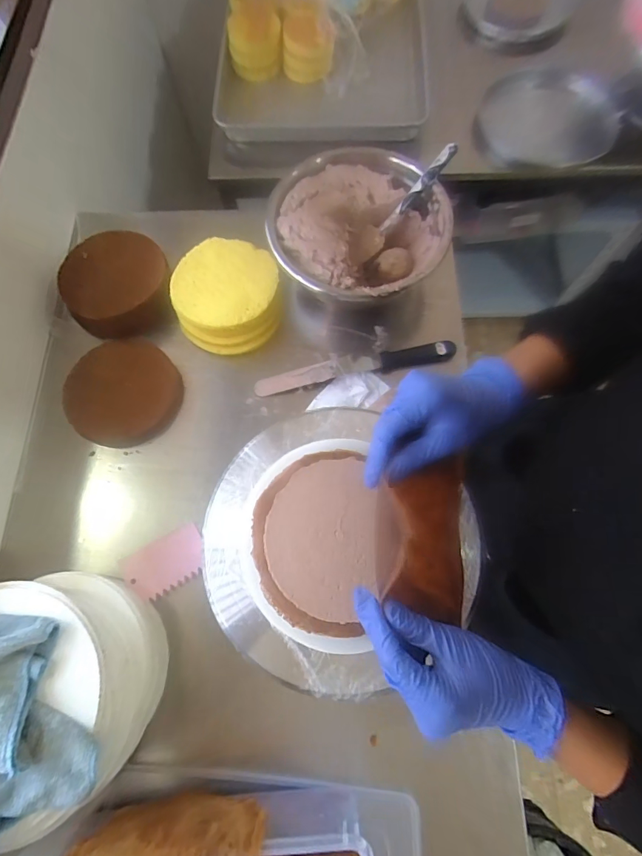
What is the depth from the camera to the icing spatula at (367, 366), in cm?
65.4
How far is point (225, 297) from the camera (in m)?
0.637
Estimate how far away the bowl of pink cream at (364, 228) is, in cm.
65.9
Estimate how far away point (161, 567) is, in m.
0.567
